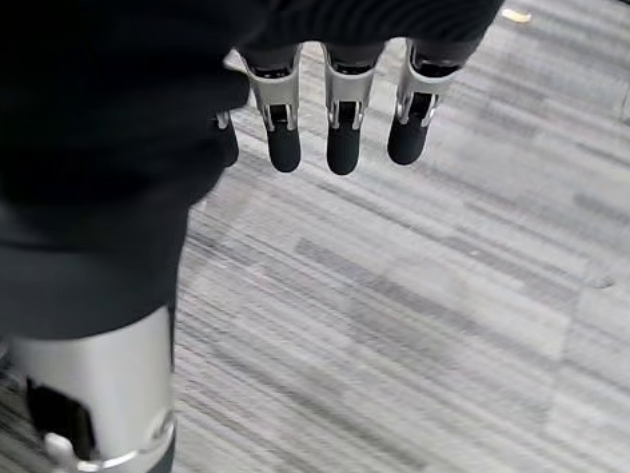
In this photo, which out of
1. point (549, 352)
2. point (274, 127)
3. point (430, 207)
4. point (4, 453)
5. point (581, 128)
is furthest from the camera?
point (581, 128)

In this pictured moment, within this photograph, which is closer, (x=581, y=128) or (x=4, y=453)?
(x=4, y=453)

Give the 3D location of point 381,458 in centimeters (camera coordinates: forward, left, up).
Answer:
(50.9, -8.2, -27.8)

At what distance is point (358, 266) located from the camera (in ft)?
2.069

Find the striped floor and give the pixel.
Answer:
(443, 326)

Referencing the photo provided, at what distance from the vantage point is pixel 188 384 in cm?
54.4

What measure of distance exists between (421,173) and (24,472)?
27.42 inches

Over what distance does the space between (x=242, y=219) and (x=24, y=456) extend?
414mm

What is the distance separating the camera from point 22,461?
0.498 m

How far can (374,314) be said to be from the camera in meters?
0.596

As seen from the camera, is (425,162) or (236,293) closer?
(236,293)

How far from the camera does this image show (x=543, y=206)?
698mm

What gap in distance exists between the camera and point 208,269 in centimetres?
61.9

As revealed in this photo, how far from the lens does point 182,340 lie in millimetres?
567

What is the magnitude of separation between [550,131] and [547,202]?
0.154 meters

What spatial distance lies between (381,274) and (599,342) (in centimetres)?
32.3

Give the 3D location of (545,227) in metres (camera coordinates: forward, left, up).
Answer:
(0.679, -0.368, 0.013)

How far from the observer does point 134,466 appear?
0.259 feet
